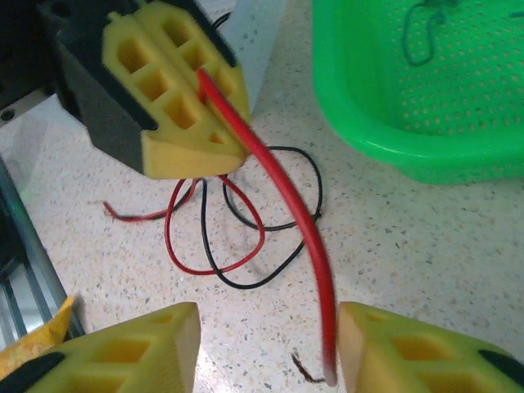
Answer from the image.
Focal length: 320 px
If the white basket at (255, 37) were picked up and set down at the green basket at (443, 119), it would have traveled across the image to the right.
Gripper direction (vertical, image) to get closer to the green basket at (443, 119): up.
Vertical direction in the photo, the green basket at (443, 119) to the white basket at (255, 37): up.
